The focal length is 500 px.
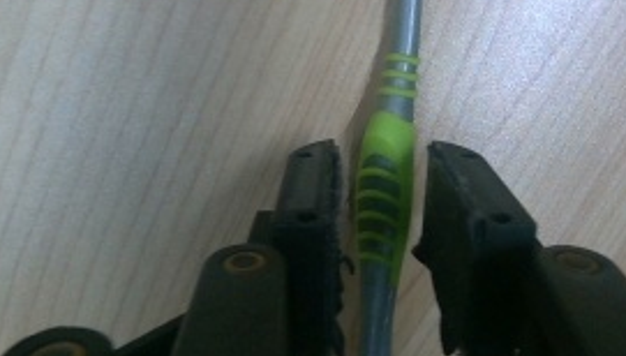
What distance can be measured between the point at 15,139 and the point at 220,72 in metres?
0.05

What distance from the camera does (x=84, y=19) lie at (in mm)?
113

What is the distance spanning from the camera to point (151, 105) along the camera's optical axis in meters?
0.12

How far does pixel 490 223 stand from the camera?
0.233 feet

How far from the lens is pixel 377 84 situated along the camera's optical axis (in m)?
0.11

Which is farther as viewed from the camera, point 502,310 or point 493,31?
point 493,31

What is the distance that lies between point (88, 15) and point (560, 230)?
0.394ft

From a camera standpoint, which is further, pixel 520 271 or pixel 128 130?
pixel 128 130

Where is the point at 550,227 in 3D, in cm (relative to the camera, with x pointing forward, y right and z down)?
(11.9, 5.8, 1.2)

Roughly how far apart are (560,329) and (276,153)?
0.07 meters

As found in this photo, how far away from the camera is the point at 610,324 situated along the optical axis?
0.193ft

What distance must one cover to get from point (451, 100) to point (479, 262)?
5.1 cm

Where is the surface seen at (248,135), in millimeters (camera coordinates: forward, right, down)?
(117, -15, -10)

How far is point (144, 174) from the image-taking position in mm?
120

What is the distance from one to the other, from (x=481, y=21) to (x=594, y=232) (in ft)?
0.19

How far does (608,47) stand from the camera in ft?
0.36

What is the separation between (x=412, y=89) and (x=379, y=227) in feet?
0.11

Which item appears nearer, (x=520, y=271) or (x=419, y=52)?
(x=520, y=271)

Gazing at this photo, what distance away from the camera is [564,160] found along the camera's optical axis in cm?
11.5

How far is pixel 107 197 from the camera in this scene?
0.12 metres

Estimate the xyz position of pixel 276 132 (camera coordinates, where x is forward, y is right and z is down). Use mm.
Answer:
(117, -8, -10)
